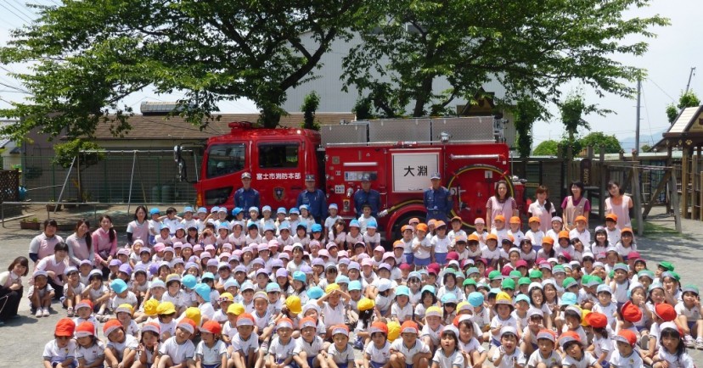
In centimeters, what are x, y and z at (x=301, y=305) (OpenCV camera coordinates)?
(-63, 155, 802)

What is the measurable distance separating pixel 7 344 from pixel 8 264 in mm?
5432

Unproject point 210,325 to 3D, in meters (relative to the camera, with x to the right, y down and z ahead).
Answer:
(-1.52, 1.53, 6.80)

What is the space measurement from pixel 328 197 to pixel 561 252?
4.85 metres

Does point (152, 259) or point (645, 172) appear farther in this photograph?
point (645, 172)

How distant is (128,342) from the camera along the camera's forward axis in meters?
6.85

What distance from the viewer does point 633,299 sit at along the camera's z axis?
7.65 m

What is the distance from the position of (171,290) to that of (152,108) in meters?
20.6

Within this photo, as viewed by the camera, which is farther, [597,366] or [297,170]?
[297,170]

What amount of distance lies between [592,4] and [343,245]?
9.53 metres

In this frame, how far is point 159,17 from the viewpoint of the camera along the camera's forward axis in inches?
648

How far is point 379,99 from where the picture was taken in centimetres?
1755

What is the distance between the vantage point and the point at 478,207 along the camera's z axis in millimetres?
12062

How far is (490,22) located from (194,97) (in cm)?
765

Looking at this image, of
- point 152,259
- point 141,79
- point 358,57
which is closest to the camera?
point 152,259

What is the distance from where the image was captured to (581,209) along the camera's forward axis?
10.7 metres

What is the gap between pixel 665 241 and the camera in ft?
45.4

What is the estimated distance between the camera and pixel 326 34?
63.2 ft

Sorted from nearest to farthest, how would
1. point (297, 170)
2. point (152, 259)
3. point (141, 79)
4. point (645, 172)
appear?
point (152, 259), point (297, 170), point (141, 79), point (645, 172)

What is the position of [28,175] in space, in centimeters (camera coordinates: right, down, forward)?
(-1159, -29, 2259)

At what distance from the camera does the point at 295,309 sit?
301 inches

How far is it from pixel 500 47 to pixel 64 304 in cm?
1127

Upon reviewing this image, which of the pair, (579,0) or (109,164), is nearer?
(579,0)
